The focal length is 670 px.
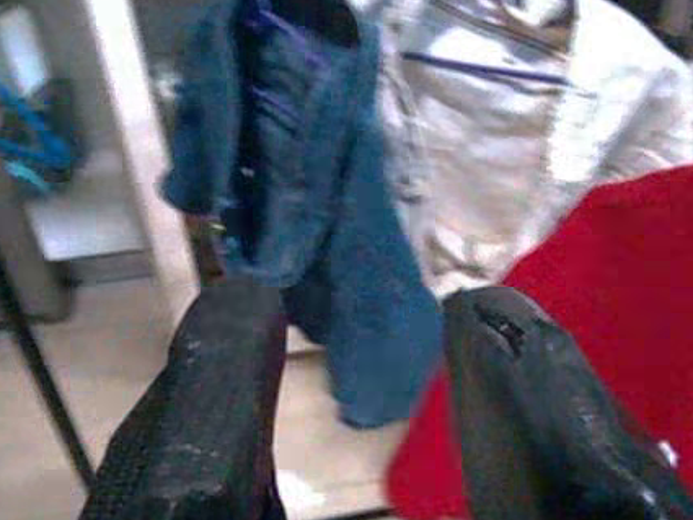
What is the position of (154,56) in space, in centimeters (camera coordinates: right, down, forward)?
(-31.1, -33.0, 105.6)

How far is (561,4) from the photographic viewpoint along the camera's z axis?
60.1 cm

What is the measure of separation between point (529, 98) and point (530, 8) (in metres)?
0.083

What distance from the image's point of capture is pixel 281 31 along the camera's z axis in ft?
1.911

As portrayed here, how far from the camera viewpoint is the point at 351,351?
0.654 m

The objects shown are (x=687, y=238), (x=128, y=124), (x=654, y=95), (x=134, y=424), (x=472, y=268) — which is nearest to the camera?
(x=134, y=424)

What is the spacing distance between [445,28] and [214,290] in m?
0.631

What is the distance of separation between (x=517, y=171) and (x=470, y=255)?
0.425ft

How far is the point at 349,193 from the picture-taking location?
560mm

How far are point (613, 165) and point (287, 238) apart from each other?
1.009 feet

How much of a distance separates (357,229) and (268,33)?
0.635 feet

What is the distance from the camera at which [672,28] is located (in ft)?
2.277

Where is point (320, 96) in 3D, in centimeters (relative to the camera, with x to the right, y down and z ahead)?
(-2.1, -13.2, 54.0)

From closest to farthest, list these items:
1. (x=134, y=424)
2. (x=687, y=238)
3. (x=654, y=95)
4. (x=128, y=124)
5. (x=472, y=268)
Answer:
(x=134, y=424), (x=687, y=238), (x=654, y=95), (x=472, y=268), (x=128, y=124)

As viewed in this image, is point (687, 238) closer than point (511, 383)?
No

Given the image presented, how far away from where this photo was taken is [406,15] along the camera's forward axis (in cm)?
64.8

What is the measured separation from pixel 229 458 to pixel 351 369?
0.611 metres

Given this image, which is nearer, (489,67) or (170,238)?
(489,67)

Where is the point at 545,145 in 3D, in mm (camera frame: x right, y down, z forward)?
(201, -115, 682)

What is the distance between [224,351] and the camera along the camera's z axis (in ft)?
0.244

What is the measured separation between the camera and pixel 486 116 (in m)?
0.695

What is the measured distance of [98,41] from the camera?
995mm

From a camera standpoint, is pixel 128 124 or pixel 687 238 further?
pixel 128 124
